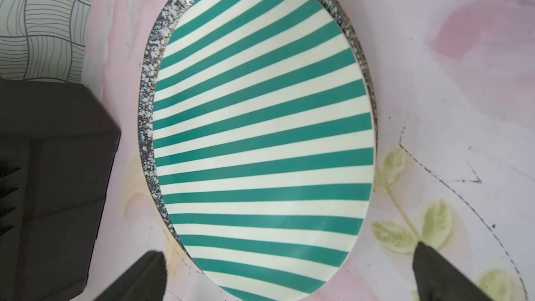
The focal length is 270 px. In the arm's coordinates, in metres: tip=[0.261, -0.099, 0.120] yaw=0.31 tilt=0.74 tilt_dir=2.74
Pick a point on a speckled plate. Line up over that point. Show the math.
Speckled plate: at (154, 56)
Going straight down, the gripper lands at: (367, 198)
Offset right in the picture ≈ -0.238 m
Offset up in the picture ≈ 0.106 m
Picture right, in the arm's axes = (cos(yaw), sin(yaw)) = (cos(0.31), sin(0.31)) = (0.952, 0.305)
Picture up, in the arm's axes = (-sin(yaw), cos(yaw)) = (-0.305, 0.952)
Move = offset right × picture right + offset up × picture up = -0.238 × (0.952, 0.305) + 0.106 × (-0.305, 0.952) = (-0.259, 0.028) m
Goal = tip + move = (0.261, -0.099) + (-0.259, 0.028) = (0.002, -0.071) m
Distance to move = √((-0.259)² + 0.028²) = 0.261 m
Lined up before moving (within 0.02 m)? 0.261 ≥ 0.02, so no
